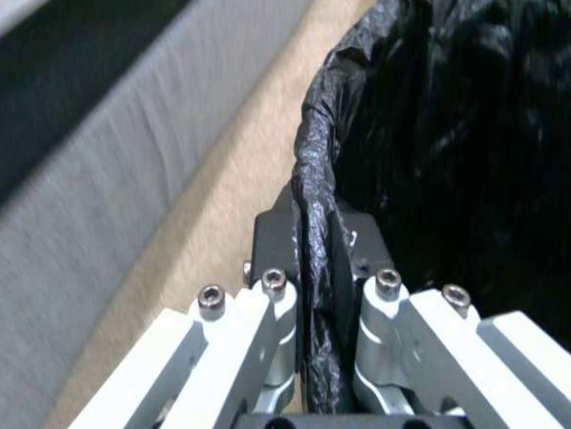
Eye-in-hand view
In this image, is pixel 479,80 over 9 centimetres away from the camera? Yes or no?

yes

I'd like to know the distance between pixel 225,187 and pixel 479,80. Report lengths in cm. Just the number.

39.3

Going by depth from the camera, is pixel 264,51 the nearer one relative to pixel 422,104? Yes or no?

no

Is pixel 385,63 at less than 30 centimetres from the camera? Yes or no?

yes

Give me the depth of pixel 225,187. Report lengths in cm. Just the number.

51.4

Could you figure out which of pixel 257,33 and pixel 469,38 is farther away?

pixel 257,33

